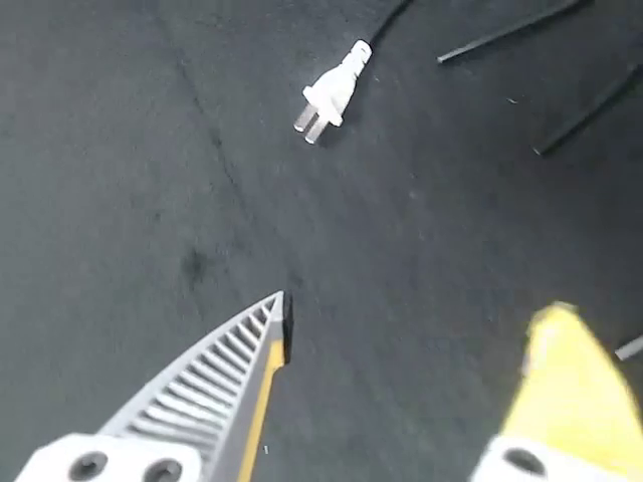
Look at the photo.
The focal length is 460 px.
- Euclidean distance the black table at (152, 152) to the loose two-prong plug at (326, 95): 4.5in
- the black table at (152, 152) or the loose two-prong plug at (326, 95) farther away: The black table
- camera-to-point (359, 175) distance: 8.9in
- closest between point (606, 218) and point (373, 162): Point (606, 218)
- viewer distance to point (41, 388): 11.7in
